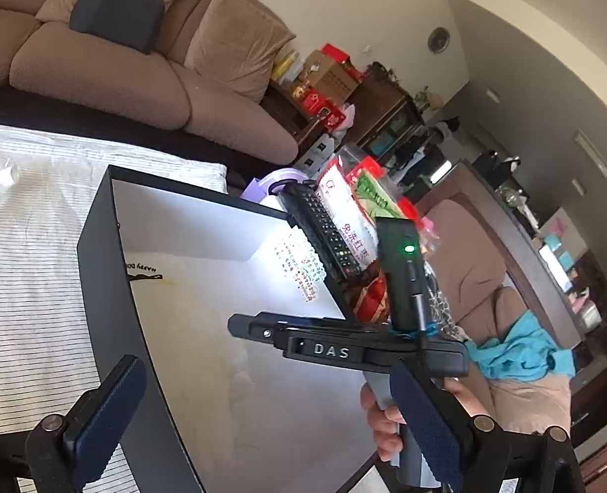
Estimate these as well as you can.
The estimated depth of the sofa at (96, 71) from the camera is 62.9 cm.
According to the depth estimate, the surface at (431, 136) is 291.6 cm from the camera.
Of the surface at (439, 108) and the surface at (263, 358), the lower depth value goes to the surface at (263, 358).
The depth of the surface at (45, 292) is 21.9 cm.
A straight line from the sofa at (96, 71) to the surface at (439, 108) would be 337.0 cm long.
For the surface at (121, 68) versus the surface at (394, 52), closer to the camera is the surface at (121, 68).
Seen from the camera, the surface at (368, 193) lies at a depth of 65.3 cm.
